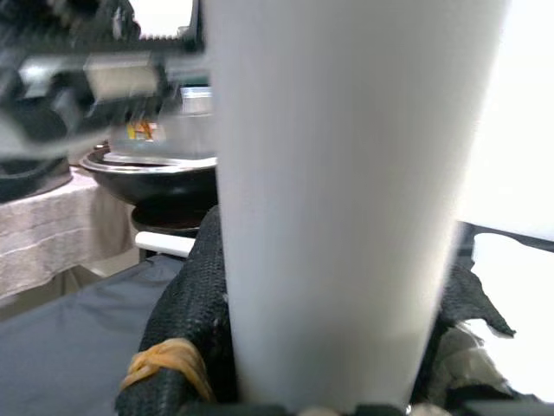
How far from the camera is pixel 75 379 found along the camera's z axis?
0.299 metres

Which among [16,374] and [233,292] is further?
[16,374]

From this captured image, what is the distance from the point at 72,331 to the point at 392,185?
40.6 cm

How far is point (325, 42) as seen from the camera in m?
0.045

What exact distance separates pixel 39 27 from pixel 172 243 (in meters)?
0.446

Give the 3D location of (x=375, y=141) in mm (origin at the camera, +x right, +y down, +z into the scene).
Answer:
(14, -9, 50)

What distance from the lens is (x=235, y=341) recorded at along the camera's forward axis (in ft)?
0.209

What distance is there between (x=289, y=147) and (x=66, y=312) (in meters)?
0.435

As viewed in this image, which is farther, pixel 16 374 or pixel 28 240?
pixel 28 240

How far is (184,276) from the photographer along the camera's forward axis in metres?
0.065

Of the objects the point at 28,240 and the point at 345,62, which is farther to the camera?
the point at 28,240

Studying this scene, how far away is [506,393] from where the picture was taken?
0.199ft

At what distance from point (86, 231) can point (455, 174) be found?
90.0 centimetres

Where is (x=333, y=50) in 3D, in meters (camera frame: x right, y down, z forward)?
(0.008, -0.020, 0.045)

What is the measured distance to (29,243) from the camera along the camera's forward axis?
2.435 feet

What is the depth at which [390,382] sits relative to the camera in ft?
0.220

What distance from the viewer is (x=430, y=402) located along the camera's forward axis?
0.218 feet

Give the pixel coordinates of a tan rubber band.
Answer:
(164,360)
